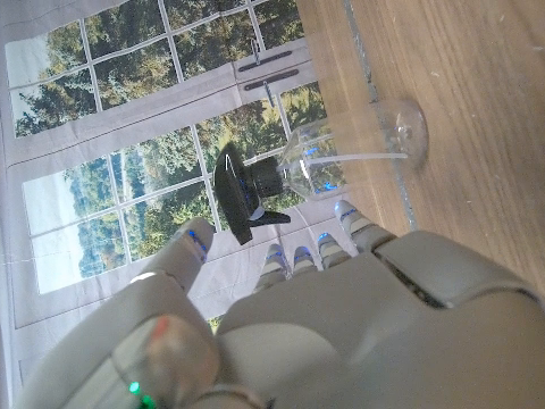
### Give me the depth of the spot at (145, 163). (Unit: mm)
592 mm

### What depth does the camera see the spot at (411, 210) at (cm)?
24.8 cm

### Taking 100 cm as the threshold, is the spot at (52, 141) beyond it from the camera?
No

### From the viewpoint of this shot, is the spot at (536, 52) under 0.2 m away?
Yes

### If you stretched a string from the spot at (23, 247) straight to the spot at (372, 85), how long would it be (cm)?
75.1 cm

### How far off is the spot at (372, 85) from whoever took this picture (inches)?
10.8 in

